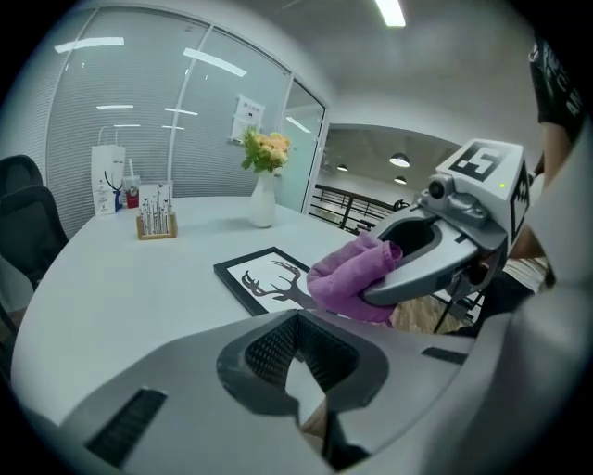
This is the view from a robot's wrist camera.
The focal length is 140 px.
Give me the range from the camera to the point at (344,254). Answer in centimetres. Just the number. 11.8
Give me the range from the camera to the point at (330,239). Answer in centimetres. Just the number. 51.1
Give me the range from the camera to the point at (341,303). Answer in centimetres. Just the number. 10.6
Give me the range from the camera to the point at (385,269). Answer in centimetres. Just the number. 8.4
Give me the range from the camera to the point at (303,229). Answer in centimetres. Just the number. 56.1
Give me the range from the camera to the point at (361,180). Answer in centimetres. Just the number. 381.3
